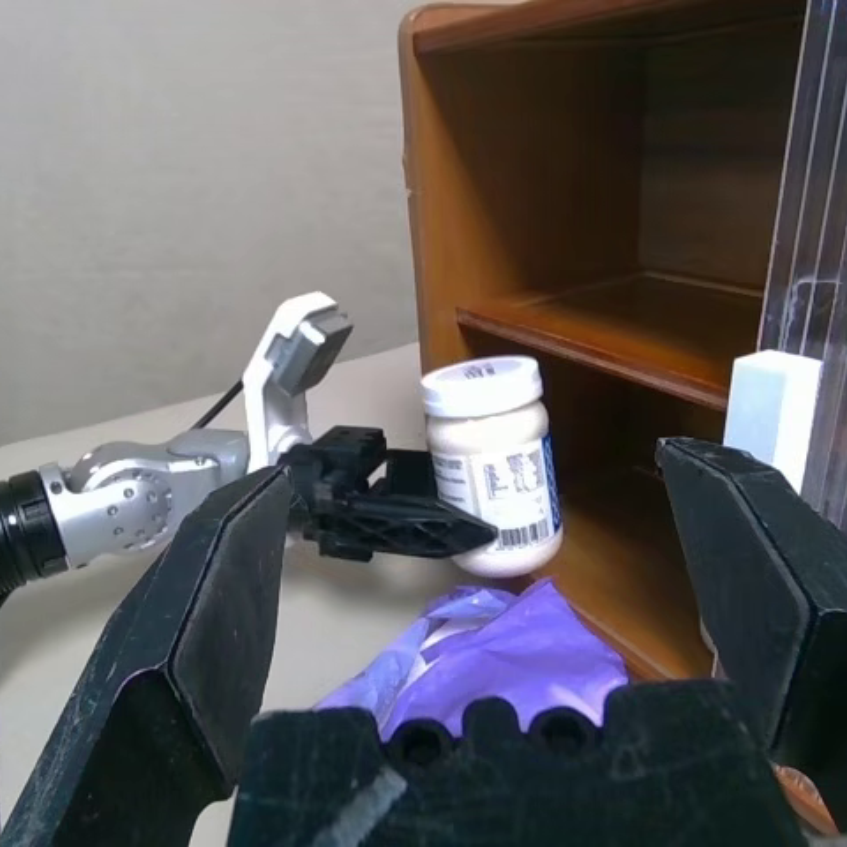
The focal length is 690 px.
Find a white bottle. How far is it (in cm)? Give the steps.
Position in the image: (489, 422)
Opposite edges: (479, 361), (506, 576)
Span in the image = √((506 - 479)² + (576 - 361)²) = 217 px
Physical span ≈ 10.2 cm
Depth = focal length · physical span / span in the image = 690 · 10.2 / 217 = 32.4 cm
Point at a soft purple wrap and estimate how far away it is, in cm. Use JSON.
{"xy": [486, 643], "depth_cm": 27.3}
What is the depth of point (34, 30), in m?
0.742
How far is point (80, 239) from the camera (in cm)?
83.2
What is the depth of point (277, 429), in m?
0.349
